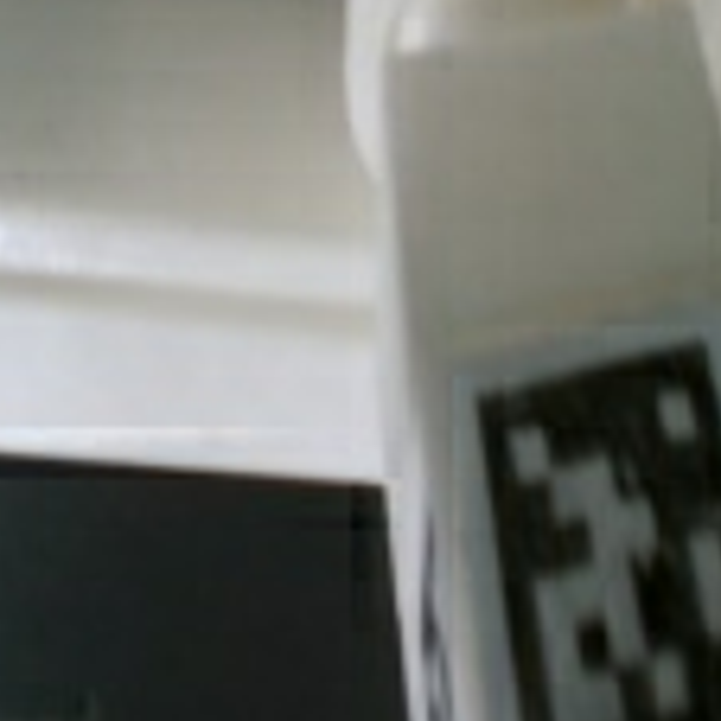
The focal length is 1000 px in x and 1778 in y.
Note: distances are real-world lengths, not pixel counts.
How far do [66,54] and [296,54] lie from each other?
0.091 ft

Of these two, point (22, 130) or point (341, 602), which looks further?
point (341, 602)

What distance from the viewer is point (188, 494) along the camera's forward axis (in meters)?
0.201

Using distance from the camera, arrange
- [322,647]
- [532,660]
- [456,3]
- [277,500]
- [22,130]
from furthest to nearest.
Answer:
[322,647], [277,500], [22,130], [456,3], [532,660]

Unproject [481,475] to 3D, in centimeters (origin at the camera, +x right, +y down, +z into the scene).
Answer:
(0.9, 0.5, 7.7)

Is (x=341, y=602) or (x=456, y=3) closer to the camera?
(x=456, y=3)

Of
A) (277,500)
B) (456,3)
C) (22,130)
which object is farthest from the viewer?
(277,500)

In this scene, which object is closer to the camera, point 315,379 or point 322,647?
point 315,379

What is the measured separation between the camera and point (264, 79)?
12.8 centimetres

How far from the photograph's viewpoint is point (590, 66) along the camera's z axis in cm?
8.9

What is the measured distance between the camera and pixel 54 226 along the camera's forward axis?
11.9 cm

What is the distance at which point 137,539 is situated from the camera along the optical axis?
210 millimetres

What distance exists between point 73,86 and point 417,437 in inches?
2.47

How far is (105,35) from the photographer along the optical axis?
0.420ft

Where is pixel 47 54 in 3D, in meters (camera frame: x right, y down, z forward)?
(-0.038, -0.021, 0.126)

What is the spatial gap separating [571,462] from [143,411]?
7.4 cm

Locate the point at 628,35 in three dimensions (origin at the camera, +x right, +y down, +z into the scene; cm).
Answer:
(2.5, -1.7, 9.0)

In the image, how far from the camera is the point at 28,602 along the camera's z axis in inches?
8.74

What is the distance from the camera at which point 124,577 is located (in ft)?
0.710

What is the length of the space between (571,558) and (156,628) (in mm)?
165

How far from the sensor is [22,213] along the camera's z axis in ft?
0.389

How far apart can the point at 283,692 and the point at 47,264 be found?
0.130 metres
